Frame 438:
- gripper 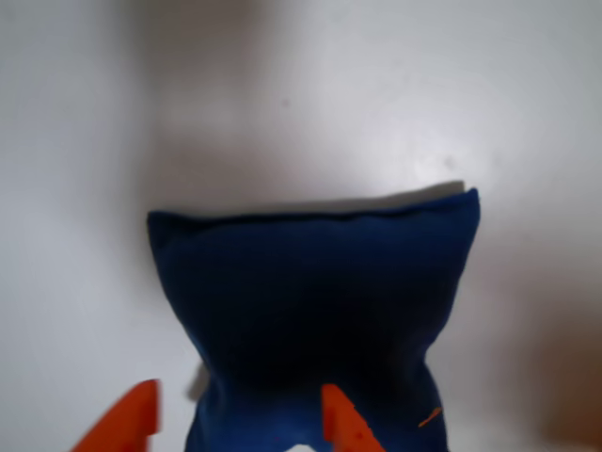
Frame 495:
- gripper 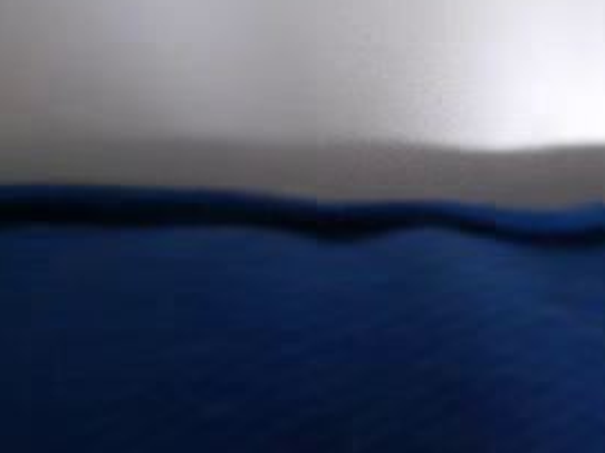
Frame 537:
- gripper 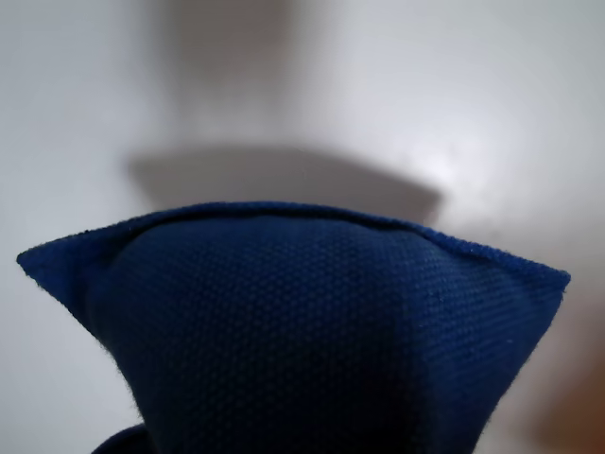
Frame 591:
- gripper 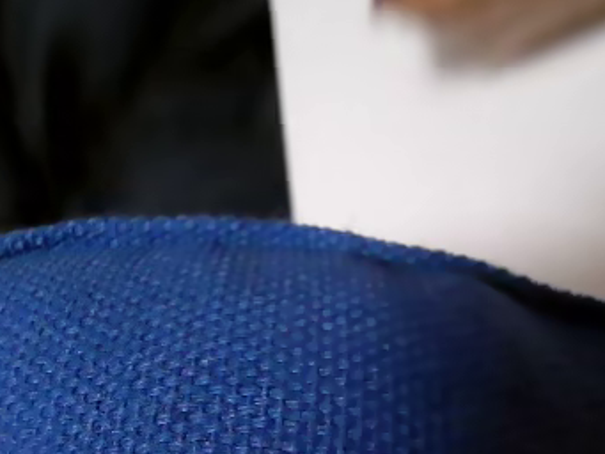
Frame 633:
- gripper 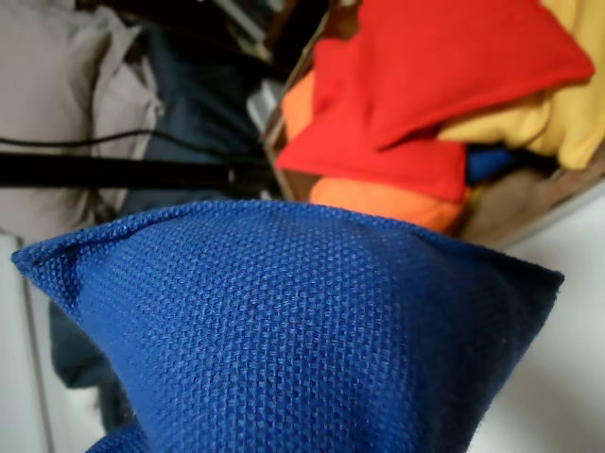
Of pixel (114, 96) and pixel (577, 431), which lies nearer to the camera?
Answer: pixel (577, 431)
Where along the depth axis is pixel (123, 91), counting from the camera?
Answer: approximately 552 millimeters
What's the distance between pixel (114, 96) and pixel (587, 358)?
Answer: approximately 675 millimeters
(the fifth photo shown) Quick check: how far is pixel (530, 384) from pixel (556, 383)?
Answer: approximately 16 millimeters
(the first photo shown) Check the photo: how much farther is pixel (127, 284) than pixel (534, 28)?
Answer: approximately 41 millimeters
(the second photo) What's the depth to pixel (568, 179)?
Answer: approximately 82 millimeters
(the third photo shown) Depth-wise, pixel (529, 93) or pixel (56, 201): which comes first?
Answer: pixel (529, 93)
